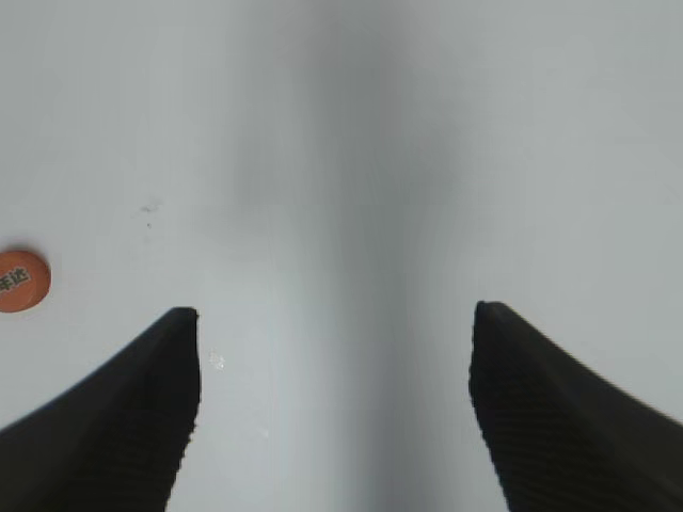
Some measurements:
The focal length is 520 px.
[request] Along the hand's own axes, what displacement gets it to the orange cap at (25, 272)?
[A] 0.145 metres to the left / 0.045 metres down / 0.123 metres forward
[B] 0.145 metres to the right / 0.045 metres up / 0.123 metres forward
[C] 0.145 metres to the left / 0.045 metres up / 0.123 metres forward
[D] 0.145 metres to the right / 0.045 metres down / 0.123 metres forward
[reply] A
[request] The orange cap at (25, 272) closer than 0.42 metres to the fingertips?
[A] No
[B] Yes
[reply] B
